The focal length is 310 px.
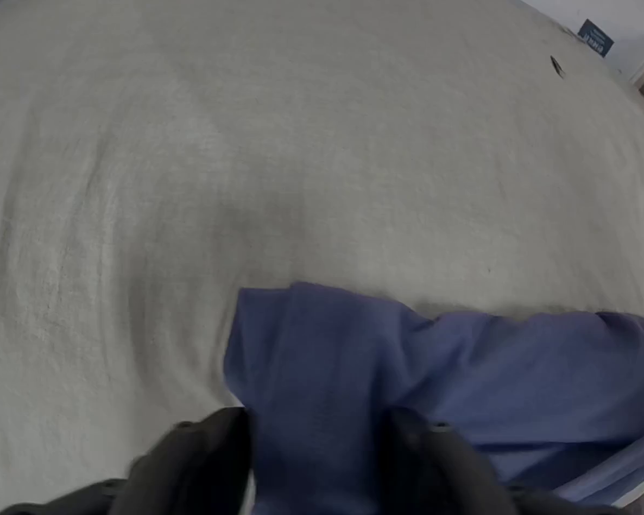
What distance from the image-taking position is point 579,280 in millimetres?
164

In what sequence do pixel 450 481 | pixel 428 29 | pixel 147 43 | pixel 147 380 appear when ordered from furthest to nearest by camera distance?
pixel 428 29 → pixel 147 43 → pixel 147 380 → pixel 450 481

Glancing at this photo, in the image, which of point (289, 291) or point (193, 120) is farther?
point (193, 120)

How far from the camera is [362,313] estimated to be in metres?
0.129

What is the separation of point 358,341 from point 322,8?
298 mm

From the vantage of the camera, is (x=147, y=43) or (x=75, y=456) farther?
(x=147, y=43)

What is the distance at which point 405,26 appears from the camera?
0.251m

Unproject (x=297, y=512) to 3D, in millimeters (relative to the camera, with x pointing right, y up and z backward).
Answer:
(-9, -102, -95)

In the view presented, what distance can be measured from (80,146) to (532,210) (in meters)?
0.286

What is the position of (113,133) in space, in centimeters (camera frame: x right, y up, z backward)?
(-11.8, 7.3, -14.1)

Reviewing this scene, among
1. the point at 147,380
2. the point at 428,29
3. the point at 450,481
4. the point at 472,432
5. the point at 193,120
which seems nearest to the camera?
the point at 450,481

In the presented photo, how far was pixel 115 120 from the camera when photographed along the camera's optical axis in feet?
0.475

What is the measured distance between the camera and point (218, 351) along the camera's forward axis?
4.40 inches

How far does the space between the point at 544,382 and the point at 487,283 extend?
0.074 meters

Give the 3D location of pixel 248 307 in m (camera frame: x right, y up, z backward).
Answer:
(-0.030, -0.020, -0.121)

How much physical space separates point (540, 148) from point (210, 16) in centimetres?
30.3

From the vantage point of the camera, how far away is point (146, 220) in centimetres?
12.6

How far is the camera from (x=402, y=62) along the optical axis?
0.214m

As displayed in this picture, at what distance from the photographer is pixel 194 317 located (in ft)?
0.376

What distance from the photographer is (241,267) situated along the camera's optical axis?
4.97 inches

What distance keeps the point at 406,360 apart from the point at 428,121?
0.503ft

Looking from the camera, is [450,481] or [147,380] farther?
[147,380]

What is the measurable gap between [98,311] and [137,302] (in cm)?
2.0
